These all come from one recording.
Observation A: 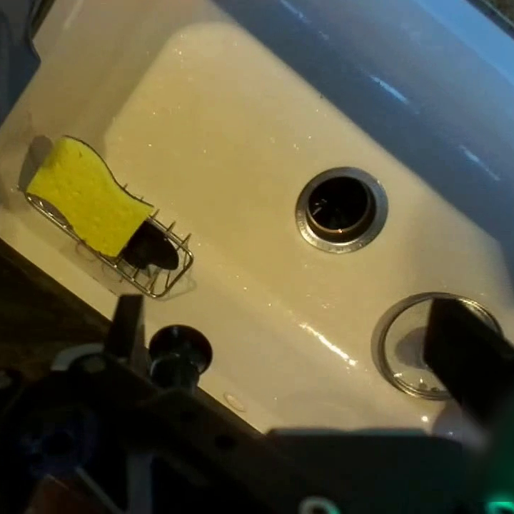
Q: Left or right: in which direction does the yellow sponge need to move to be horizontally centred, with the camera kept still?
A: right
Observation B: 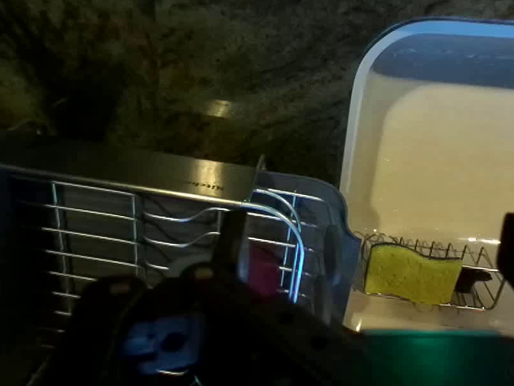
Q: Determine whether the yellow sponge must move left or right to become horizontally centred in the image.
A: left
